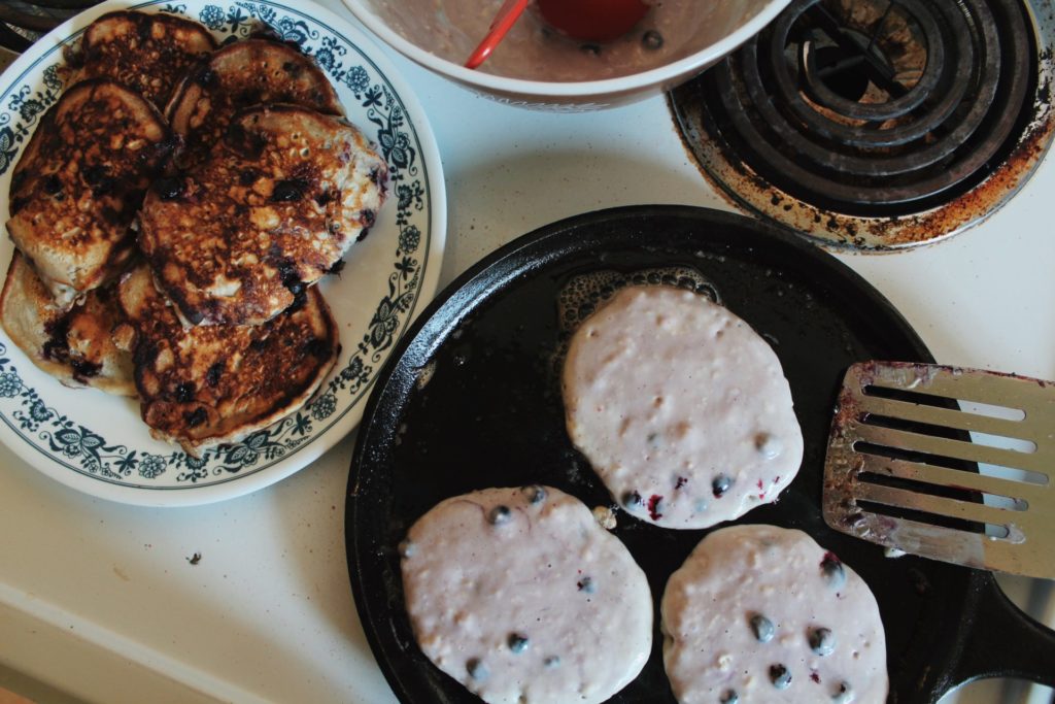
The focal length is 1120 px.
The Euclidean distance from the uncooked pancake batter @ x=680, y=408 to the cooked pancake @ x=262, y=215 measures 22 cm.
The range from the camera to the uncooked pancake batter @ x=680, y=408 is 52 cm.
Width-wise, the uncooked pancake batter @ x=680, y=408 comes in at 12 cm.
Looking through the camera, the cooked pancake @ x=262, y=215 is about 53 cm away.
